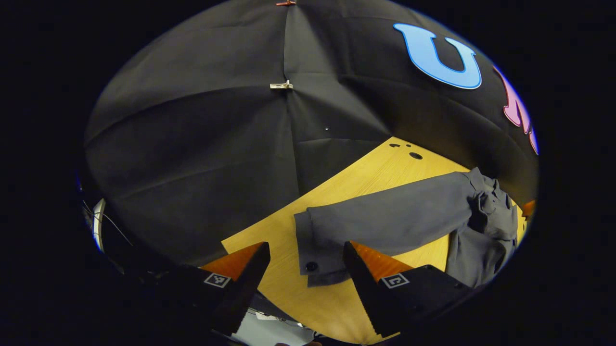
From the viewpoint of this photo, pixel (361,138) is 66.9 cm away.
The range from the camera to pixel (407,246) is 18.4 cm.
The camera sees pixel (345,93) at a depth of 57.2 cm.
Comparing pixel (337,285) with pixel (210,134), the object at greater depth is pixel (210,134).
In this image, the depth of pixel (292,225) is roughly 24.7 cm.
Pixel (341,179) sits 37.4 cm from the camera.
